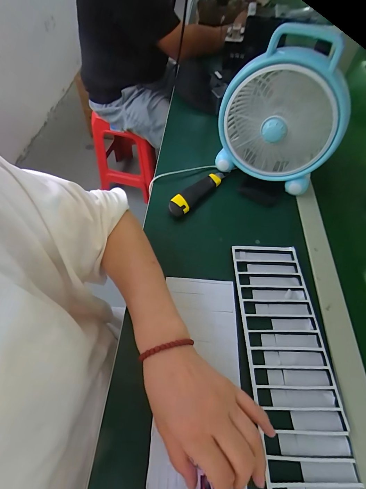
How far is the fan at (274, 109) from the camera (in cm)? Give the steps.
Endpoints: (294, 23), (294, 196)
Actual span: about 32.0 cm
Apparent span = 196 - 23 = 173 px
Focal length: about 260 px
Depth = focal length * actual span / apparent span = 260 * 32.0 / 173 = 48.1 cm
